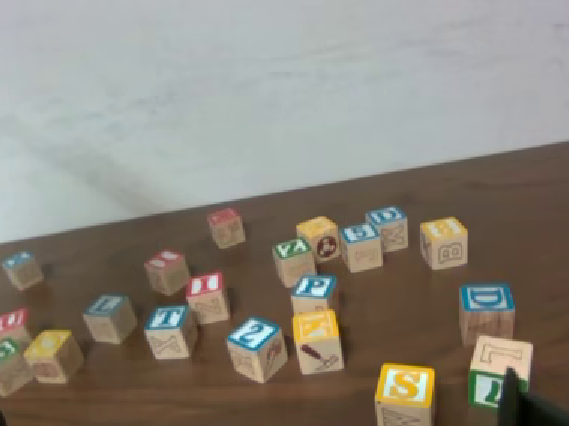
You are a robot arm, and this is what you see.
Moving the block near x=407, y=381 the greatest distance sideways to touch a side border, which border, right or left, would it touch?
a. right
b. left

b. left

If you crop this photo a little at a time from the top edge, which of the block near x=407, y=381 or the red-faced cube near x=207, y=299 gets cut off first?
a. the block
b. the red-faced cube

b. the red-faced cube

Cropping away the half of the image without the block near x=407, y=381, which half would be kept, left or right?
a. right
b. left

a. right

